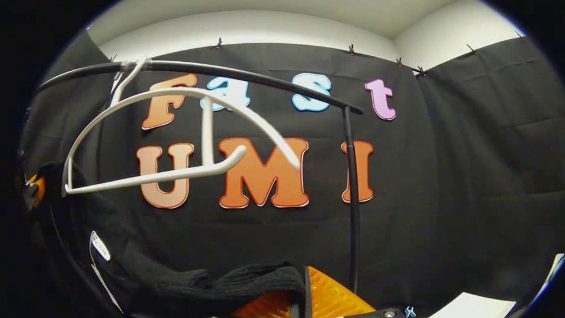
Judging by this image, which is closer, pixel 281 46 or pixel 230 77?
pixel 230 77

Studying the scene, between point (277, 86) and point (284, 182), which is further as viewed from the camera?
point (284, 182)

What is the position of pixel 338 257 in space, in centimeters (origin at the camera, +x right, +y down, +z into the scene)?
(23.8, 47.3, 69.3)

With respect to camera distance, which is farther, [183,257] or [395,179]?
[395,179]

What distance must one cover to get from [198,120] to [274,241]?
2.296 ft

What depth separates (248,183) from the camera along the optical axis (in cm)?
76.3

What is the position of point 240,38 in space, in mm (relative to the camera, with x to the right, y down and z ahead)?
(-317, -997, 1093)

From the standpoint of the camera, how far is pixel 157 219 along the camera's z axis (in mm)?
708

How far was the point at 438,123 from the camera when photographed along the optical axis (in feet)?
2.923

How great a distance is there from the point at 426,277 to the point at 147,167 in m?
1.704

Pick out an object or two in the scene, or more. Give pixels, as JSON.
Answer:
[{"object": "white hanger", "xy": [181, 136]}]

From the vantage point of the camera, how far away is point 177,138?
2.622 feet

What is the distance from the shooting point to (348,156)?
0.370 meters

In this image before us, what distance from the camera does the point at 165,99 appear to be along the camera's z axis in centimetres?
82.1

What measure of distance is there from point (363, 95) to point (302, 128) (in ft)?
1.403

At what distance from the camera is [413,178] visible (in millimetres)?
824

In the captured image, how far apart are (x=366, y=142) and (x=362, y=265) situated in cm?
68.0

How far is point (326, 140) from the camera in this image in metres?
0.840
